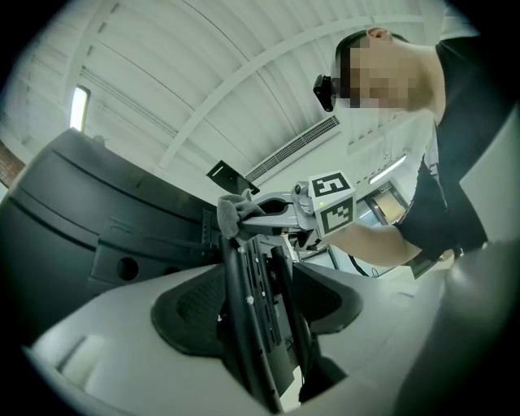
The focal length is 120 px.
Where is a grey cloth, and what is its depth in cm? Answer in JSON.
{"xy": [233, 208], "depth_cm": 19.5}
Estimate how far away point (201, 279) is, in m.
0.061
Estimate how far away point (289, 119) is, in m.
1.325
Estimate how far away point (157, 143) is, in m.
1.161
